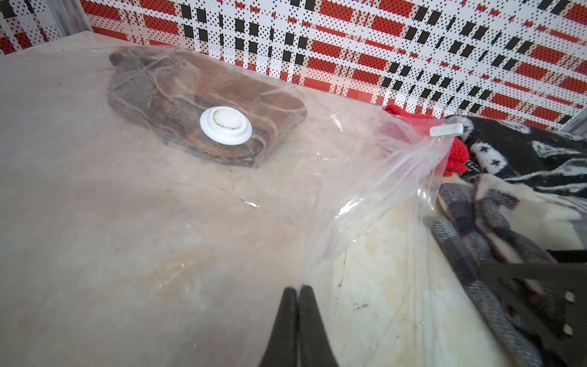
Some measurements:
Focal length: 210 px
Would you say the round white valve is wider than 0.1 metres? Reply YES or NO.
NO
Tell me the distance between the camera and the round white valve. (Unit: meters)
0.259 metres
